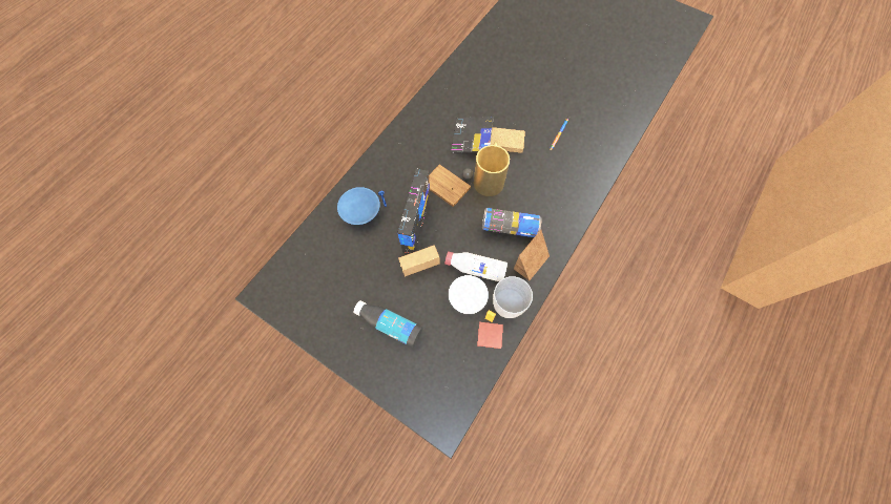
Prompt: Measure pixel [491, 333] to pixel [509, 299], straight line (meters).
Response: 0.087

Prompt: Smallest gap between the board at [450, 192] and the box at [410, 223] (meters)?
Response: 0.011

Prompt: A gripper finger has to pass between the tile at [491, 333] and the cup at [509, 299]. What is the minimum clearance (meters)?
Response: 0.017

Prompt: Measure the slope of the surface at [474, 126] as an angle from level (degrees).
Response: 13

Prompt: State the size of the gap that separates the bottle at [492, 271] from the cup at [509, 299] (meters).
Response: 0.009

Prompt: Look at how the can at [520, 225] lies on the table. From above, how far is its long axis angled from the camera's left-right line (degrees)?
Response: 10

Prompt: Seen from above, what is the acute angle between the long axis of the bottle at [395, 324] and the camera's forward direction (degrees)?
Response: 63

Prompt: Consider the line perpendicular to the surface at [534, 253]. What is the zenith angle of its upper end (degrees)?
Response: 62

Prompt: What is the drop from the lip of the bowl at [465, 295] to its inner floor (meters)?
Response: 0.021

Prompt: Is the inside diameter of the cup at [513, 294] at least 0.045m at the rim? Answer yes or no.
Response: Yes

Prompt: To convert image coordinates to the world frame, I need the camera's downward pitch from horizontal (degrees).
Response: 68

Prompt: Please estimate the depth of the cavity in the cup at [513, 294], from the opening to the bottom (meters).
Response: 0.070

